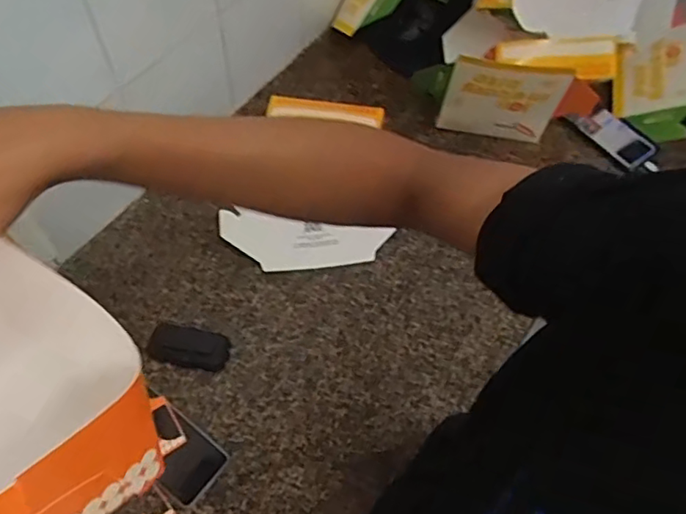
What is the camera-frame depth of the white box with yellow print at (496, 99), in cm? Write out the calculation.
Edge pixels: (445, 91), (556, 109)
Physical span parallel to the image plane ~ 18.0 cm
Span in the image = sqrt((556 - 445)**2 + (109 - 91)**2) = 112 px
Focal length ~ 570 px
Distance = focal length * physical span / span in the image = 570 * 18.0 / 112 = 91.6 cm
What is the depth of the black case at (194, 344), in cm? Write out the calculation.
Edge pixels: (149, 338), (229, 357)
Physical span parallel to the image plane ~ 11.3 cm
Span in the image = sqrt((229 - 149)**2 + (357 - 338)**2) = 82 px
Distance = focal length * physical span / span in the image = 570 * 11.3 / 82 = 78.5 cm
